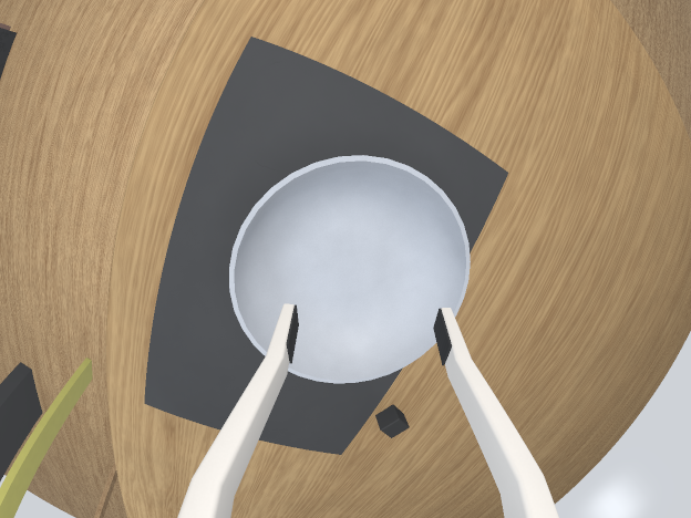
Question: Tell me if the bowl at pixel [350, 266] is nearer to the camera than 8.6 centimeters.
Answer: nope

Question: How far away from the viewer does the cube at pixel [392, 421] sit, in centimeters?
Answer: Looks like 25.6 centimeters.

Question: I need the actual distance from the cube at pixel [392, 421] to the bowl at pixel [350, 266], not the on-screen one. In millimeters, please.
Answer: Best guess: 156 millimeters.

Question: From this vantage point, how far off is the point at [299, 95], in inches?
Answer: It's about 6.9 inches away.

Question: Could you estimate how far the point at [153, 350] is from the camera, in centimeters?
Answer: It's roughly 21.4 centimeters from the lens.

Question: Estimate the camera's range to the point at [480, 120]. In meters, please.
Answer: Roughly 0.198 meters from the viewpoint.

